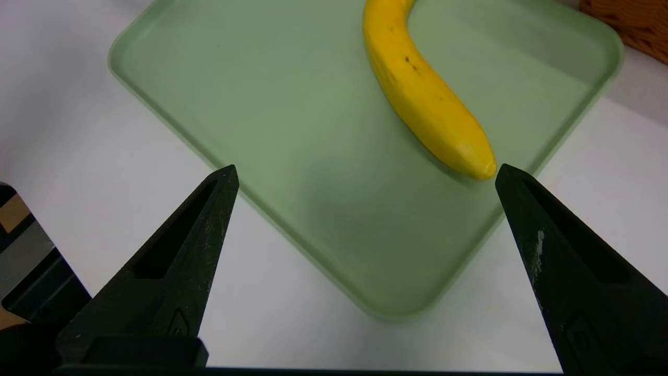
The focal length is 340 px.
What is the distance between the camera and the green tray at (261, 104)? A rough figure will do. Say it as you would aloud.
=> twenty-nine centimetres
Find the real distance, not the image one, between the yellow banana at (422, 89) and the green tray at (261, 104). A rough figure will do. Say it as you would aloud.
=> fourteen centimetres
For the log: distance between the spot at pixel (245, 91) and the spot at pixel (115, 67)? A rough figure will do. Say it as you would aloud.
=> fifteen centimetres
